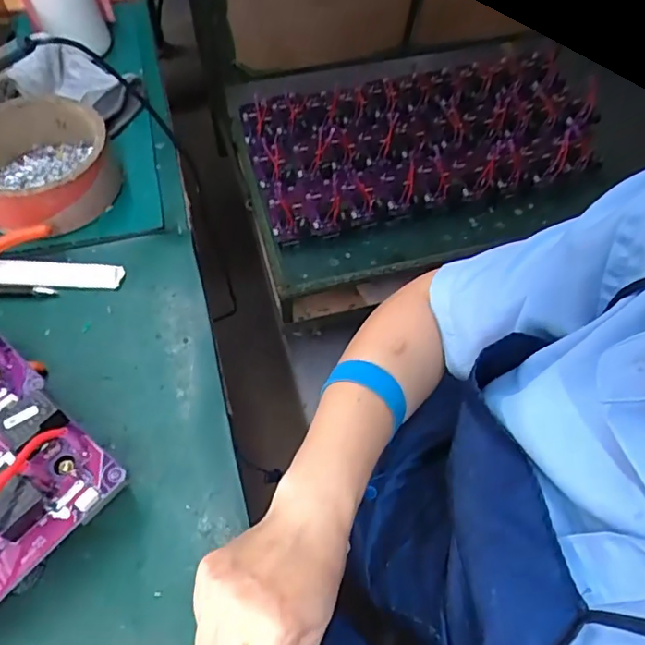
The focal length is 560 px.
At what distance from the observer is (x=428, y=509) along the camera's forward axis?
483 millimetres

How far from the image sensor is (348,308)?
1.237 metres

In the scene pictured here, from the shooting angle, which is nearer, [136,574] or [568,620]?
[568,620]

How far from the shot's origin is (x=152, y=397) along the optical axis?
40.2 cm

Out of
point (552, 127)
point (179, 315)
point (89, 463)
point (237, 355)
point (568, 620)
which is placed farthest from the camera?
point (552, 127)

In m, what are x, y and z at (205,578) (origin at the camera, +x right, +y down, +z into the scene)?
(-0.058, 0.127, 0.275)

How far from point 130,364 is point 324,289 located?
751 millimetres

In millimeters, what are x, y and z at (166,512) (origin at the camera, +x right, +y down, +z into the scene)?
(-101, 123, 361)

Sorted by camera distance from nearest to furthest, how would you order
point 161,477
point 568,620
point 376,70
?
point 568,620, point 161,477, point 376,70

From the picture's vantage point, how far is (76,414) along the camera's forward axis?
388 mm

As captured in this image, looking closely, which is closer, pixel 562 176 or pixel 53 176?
pixel 53 176

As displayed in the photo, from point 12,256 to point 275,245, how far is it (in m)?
0.711

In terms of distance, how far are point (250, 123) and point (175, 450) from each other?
1065 millimetres

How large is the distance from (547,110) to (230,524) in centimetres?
130.5

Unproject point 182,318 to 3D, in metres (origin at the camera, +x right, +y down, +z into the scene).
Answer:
(-0.110, -0.003, 0.435)

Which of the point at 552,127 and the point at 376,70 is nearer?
the point at 552,127

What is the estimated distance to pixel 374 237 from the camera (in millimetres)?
1189

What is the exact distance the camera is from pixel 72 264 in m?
0.453

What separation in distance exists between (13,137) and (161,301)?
0.746ft

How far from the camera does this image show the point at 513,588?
0.259 metres

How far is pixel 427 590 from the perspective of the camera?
0.424m

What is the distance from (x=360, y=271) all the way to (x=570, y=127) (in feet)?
2.023

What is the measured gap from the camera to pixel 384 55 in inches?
59.88
